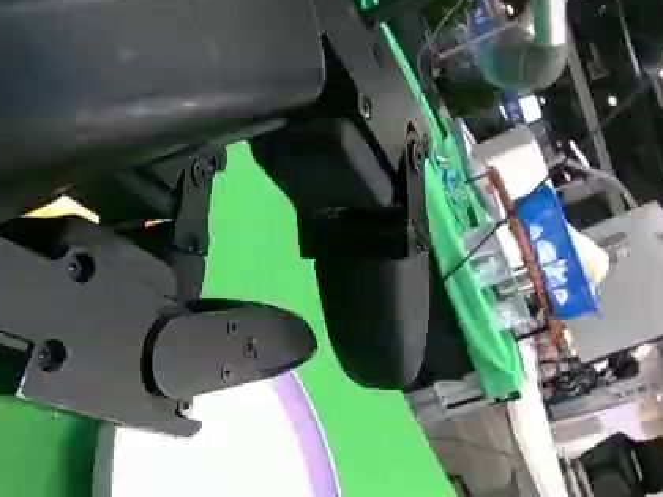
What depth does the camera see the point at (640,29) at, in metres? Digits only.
5.566
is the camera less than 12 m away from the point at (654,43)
Yes.
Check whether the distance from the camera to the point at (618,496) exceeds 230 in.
No.
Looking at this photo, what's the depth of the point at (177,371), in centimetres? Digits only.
11.8
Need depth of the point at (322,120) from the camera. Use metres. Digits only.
0.129
